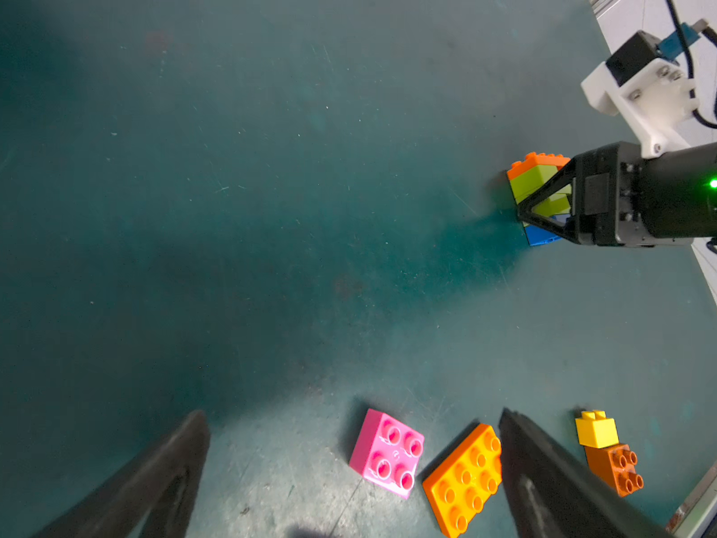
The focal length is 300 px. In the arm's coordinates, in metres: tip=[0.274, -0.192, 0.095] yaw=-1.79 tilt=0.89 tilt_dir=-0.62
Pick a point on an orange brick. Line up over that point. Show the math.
Orange brick: at (464, 480)
Where the gripper would land: (292, 405)
Gap right in the image: about 0.110 m
Gap up in the image: about -0.045 m
Image right, in the arm's axes = (cos(yaw), sin(yaw)) = (cos(-1.79), sin(-1.79)) = (-0.217, -0.976)
Image up, in the arm's axes = (-sin(yaw), cos(yaw)) = (0.976, -0.217)
Move = gap right * image right + gap up * image up = 0.110 * (-0.217, -0.976) + (-0.045) * (0.976, -0.217) = (-0.068, -0.098) m
Target = tip + move = (0.274, -0.192) + (-0.068, -0.098) = (0.206, -0.290) m
Length of the move = sqrt((-0.068)^2 + (-0.098)^2) = 0.119 m
Lined up to begin with (within 0.02 m)? 0.119 >= 0.02, so no
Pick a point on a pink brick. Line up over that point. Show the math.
Pink brick: at (389, 445)
Where the gripper would land: (292, 405)
Gap right in the image: about 0.052 m
Gap up in the image: about -0.020 m
Image right, in the arm's axes = (cos(yaw), sin(yaw)) = (cos(-1.79), sin(-1.79)) = (-0.217, -0.976)
Image up, in the arm's axes = (-sin(yaw), cos(yaw)) = (0.976, -0.217)
Move = gap right * image right + gap up * image up = 0.052 * (-0.217, -0.976) + (-0.020) * (0.976, -0.217) = (-0.031, -0.046) m
Target = tip + move = (0.274, -0.192) + (-0.031, -0.046) = (0.243, -0.238) m
Length of the move = sqrt((-0.031)^2 + (-0.046)^2) = 0.055 m
Lined up to begin with (within 0.02 m)? 0.055 >= 0.02, so no
